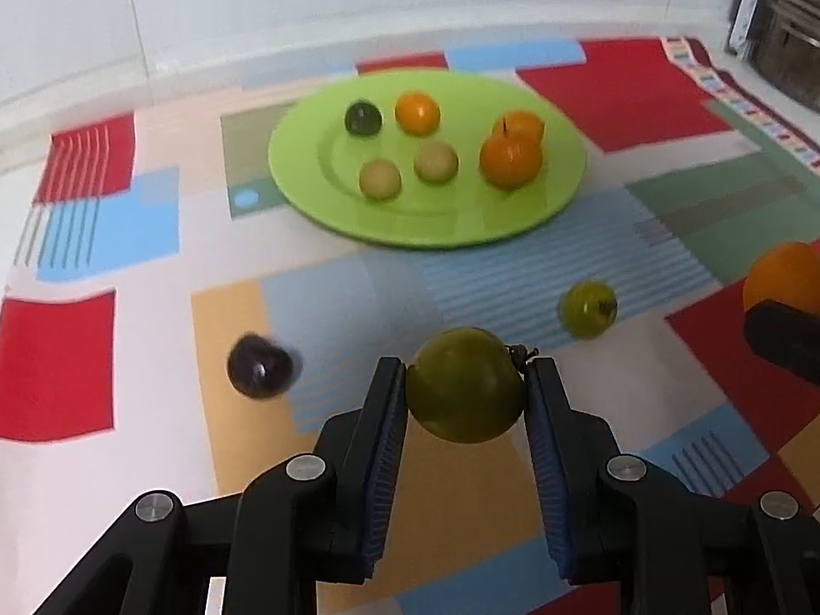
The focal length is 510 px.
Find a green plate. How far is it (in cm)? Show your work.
Position in the image: (315, 160)
Edge pixels: (268, 158), (585, 158)
Apparent size = 585 − 268 = 317 px
Actual size ≈ 21.3 cm
Distance from the camera = focal length × actual size ÷ apparent size = 510 × 21.3 ÷ 317 = 34.3 cm
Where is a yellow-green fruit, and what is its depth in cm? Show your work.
Position in the image: (463, 382)
Edge pixels: (435, 335), (490, 439)
Apparent size = √((490 − 435)² + (439 − 335)²) = 118 px
Actual size ≈ 2.7 cm
Distance from the camera = focal length × actual size ÷ apparent size = 510 × 2.7 ÷ 118 = 11.7 cm
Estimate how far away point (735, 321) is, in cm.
26.8
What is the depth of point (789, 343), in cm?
12.6
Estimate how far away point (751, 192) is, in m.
0.369
